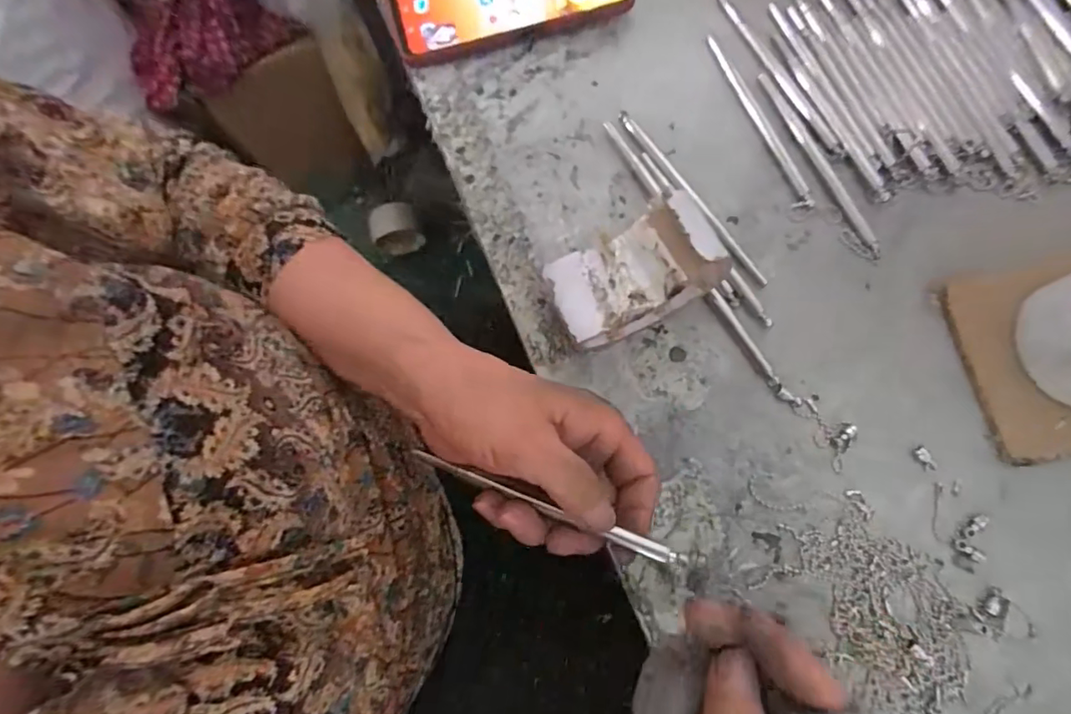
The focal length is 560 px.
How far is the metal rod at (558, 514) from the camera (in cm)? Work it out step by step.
Edge pixels: (418, 450), (684, 566)
Actual size ≈ 13.6 cm
Apparent size = √((684 − 418)² + (566 − 450)²) = 290 px
Depth = focal length × actual size / apparent size = 560 × 13.6 / 290 = 26.3 cm
